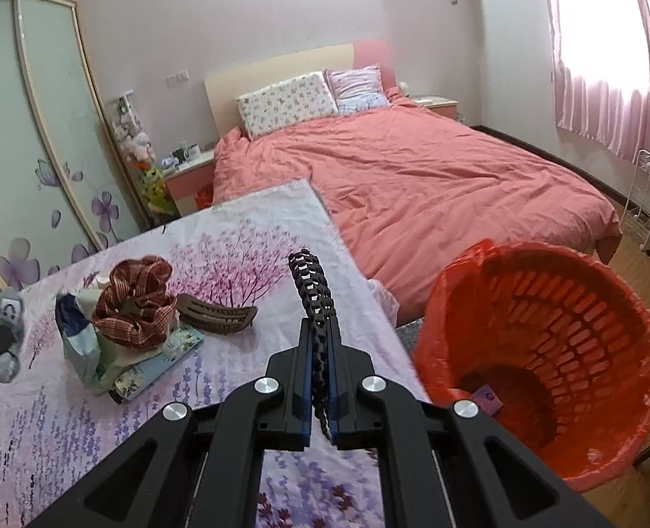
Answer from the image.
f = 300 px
what is distance between pixel column 285, row 11 and pixel column 270, row 66
(in m)
0.50
Find the real distance, not the image one, between pixel column 436, row 167 and pixel column 365, row 165. (in m)
0.30
Need depth of pixel column 270, row 66 from the camera. (in m)
1.80
From this vantage point, how far off is pixel column 117, row 201 in m?
1.78
